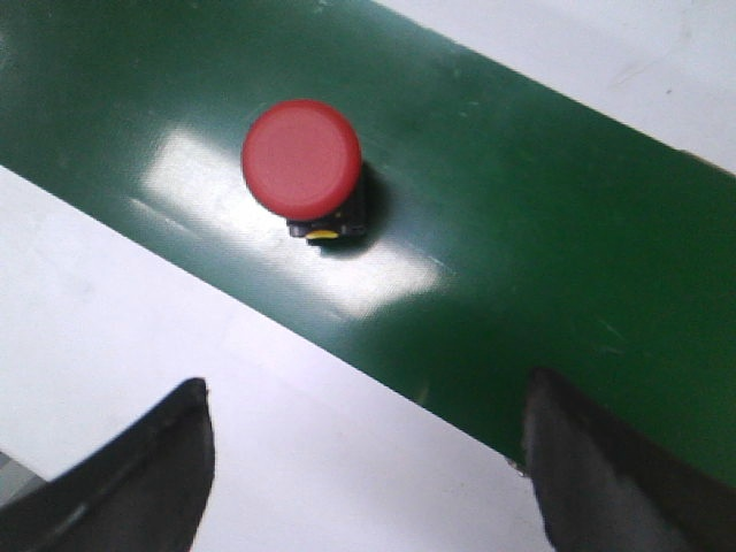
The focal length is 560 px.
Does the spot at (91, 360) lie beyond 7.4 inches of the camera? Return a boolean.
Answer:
true
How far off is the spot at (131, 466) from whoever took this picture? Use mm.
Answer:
80 millimeters
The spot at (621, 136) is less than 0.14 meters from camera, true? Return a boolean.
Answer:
false
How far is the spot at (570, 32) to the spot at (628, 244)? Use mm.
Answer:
143 millimeters
